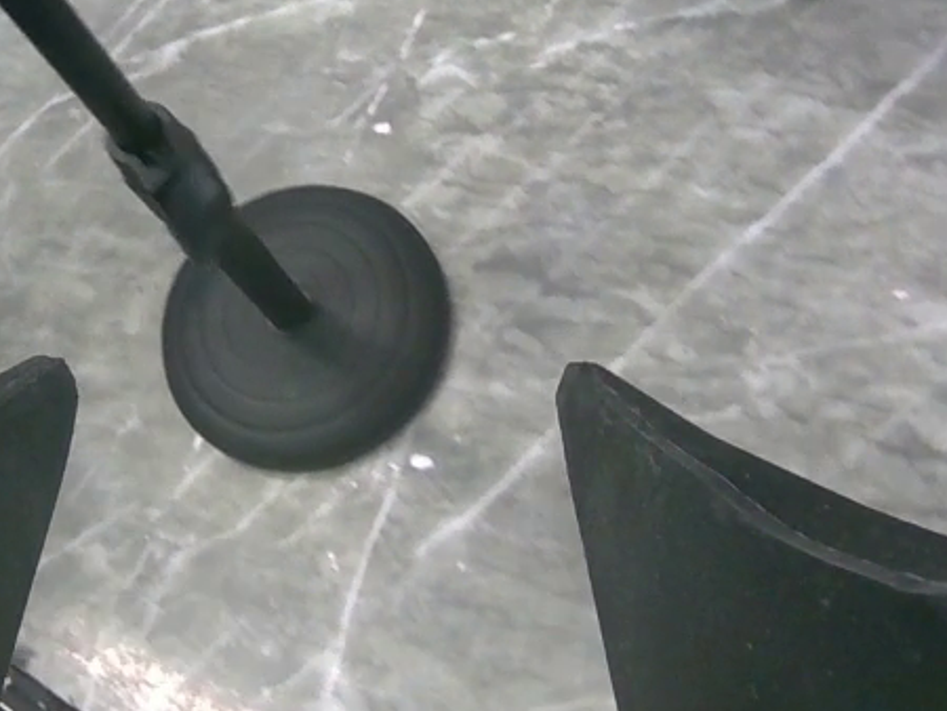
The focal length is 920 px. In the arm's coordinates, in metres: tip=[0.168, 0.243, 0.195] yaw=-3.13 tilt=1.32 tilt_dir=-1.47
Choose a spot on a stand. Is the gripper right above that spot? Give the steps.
Stand: at (299, 354)
Where the gripper would land: (504, 540)
Offset right in the image: about -0.070 m
Offset up in the image: about 0.069 m
Image right, in the arm's axes = (cos(yaw), sin(yaw)) = (cos(-3.13), sin(-3.13)) = (-1.000, -0.012)
Image up, in the arm's axes = (-sin(yaw), cos(yaw)) = (0.012, -1.000)
Move = offset right * image right + offset up * image up = -0.070 * (-1.000, -0.012) + 0.069 * (0.012, -1.000) = (0.071, -0.068) m
Target = tip + move = (0.168, 0.243) + (0.071, -0.068) = (0.239, 0.175) m
Distance to move = sqrt(0.071^2 + (-0.068)^2) = 0.098 m
Lined up (within 0.02 m)? 0.098 >= 0.02, so no
